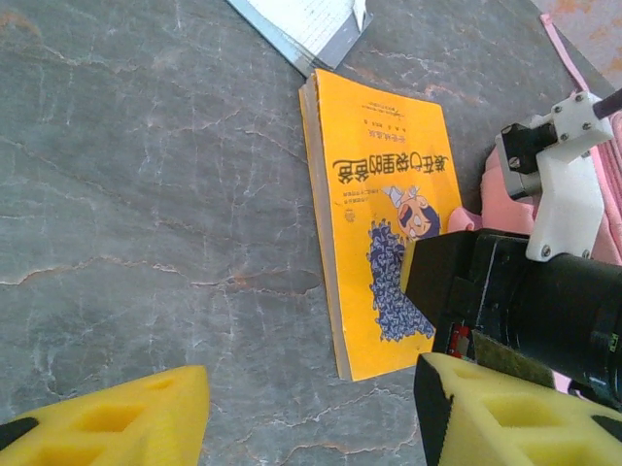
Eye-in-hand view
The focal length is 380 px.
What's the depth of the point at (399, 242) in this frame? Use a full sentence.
From where the picture was taken, the point at (399, 242) is about 282 millimetres away.
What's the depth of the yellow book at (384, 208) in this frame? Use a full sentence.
From the lens, the yellow book at (384, 208) is about 279 millimetres away.
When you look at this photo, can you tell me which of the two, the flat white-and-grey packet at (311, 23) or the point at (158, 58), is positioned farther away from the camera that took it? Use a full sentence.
Of the two, the flat white-and-grey packet at (311, 23) and the point at (158, 58), the farther is the flat white-and-grey packet at (311, 23).
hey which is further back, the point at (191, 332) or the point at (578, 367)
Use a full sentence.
In this photo, of the point at (191, 332) and the point at (578, 367), the more distant one is the point at (191, 332).
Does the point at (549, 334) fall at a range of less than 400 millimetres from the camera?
yep
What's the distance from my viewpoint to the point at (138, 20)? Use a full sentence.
The camera sees the point at (138, 20) at a depth of 232 millimetres.
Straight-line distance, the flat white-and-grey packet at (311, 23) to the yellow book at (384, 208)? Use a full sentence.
The segment joining the flat white-and-grey packet at (311, 23) and the yellow book at (384, 208) has a length of 148 millimetres.
